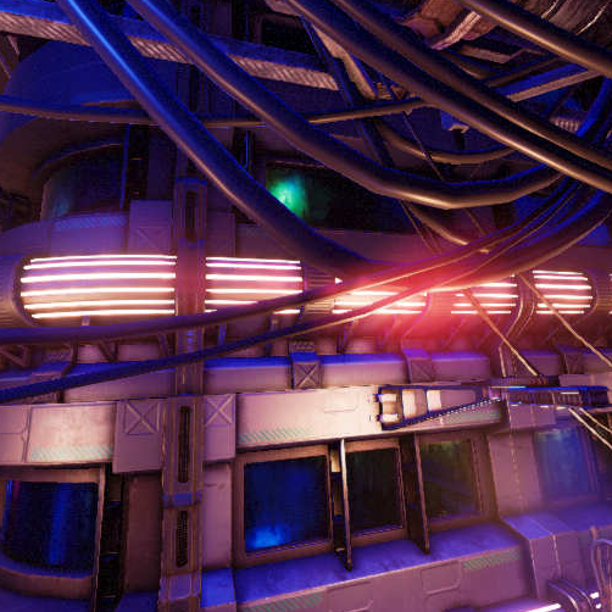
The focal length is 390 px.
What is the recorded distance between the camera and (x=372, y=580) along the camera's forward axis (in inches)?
202

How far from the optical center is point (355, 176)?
110 inches

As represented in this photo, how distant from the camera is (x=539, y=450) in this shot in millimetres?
7008

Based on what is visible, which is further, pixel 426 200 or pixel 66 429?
pixel 66 429

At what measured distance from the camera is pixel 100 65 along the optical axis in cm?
551

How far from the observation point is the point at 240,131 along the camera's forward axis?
6051mm

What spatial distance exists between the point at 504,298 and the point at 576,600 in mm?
4056

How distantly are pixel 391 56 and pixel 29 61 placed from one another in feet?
21.8

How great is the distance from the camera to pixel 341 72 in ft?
10.7

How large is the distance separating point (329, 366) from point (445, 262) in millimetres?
3611

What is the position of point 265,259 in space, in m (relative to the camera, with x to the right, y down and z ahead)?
(-0.58, -0.69, 5.58)

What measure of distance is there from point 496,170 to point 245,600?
7.90 metres

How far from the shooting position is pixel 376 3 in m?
3.25

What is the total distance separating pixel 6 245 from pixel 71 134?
6.30ft

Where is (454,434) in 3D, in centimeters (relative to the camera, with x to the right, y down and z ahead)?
(242, 208, 642)

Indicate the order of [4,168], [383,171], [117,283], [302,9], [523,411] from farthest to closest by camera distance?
1. [4,168]
2. [523,411]
3. [117,283]
4. [383,171]
5. [302,9]

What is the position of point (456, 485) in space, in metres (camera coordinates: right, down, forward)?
(2.46, 2.91, 6.46)

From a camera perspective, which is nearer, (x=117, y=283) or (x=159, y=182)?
(x=117, y=283)

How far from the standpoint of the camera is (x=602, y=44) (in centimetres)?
365

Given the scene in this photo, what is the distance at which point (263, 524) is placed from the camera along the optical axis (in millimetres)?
5579

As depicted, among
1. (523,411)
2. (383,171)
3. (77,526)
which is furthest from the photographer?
(523,411)

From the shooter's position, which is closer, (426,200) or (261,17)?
(426,200)

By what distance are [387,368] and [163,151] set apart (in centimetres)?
468
